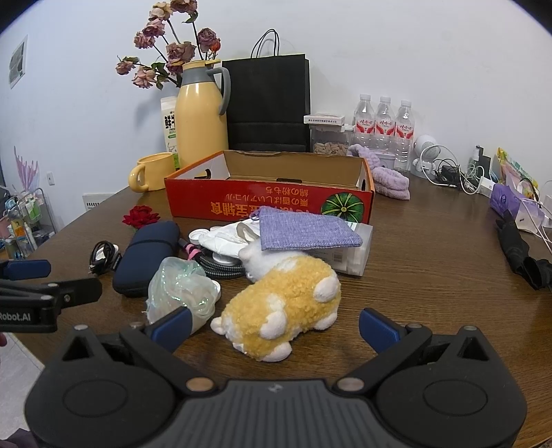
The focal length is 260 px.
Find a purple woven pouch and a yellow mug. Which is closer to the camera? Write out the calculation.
Purple woven pouch: at (284, 229), depth: about 27.5 cm
Yellow mug: at (154, 167), depth: about 54.4 cm
Depths: 27.5 < 54.4
Answer: purple woven pouch
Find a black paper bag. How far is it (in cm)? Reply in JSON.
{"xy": [269, 104], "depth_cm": 64.6}
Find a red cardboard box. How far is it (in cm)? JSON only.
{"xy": [227, 185], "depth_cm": 37.0}
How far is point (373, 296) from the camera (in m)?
0.26
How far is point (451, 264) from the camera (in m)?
0.30
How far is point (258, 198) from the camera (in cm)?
37.0
